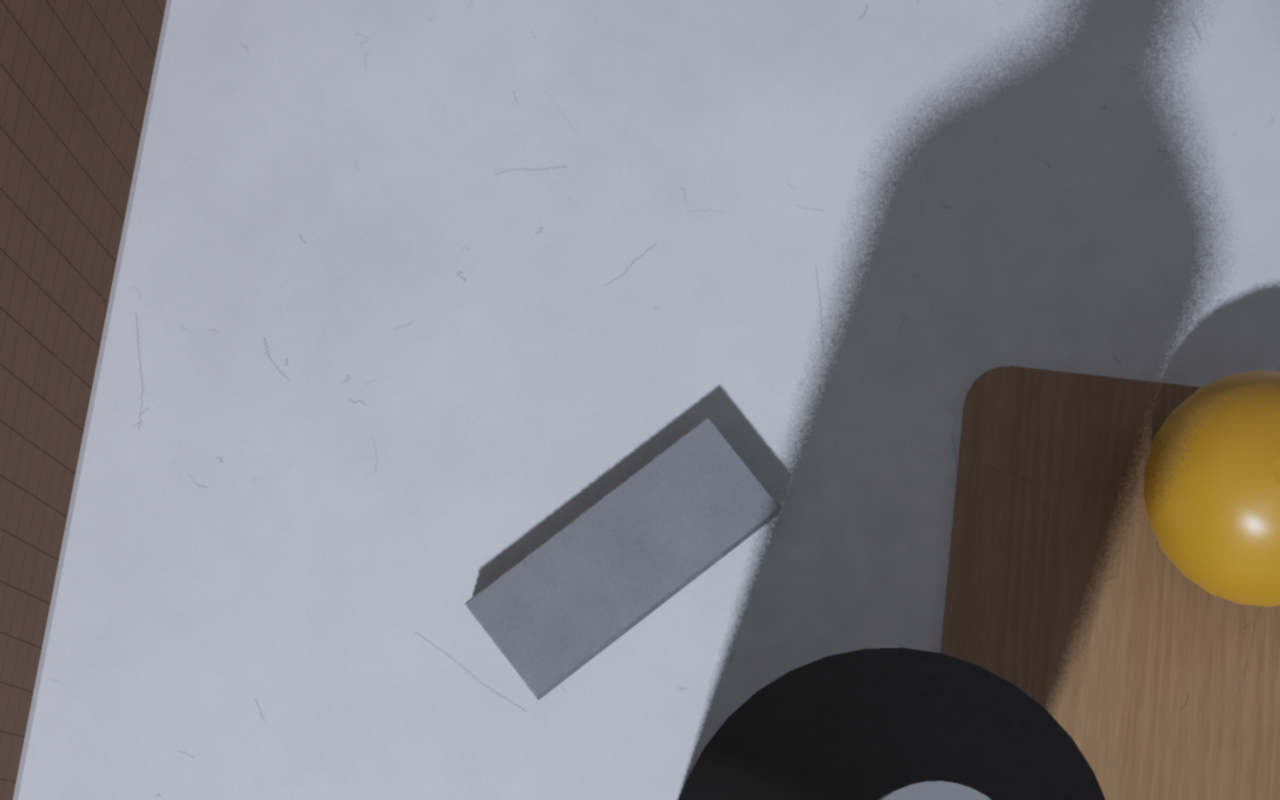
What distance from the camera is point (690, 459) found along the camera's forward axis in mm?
741

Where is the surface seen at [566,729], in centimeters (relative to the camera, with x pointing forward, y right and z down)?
(74.4, -2.1, 9.4)

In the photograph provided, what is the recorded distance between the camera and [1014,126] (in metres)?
0.776

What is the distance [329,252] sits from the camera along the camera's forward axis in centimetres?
77.0

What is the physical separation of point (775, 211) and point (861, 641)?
0.129 meters

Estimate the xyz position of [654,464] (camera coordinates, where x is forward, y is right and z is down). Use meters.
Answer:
(0.741, 0.004, 0.018)

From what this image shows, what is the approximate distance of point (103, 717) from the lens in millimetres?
745

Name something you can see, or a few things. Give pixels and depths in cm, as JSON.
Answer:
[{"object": "block", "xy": [623, 558], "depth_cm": 73.6}]

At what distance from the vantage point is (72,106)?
0.879 m

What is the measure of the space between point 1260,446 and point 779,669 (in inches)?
5.89

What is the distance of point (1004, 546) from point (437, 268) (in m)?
0.184

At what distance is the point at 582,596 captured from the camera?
73.4cm

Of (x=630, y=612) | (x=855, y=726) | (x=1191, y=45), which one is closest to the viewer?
(x=855, y=726)

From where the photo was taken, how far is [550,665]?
73.1 cm

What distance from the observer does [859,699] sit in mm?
493

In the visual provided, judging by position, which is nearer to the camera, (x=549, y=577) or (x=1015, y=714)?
(x=1015, y=714)

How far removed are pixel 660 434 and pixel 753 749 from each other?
0.269 m

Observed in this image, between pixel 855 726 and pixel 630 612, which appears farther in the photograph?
pixel 630 612
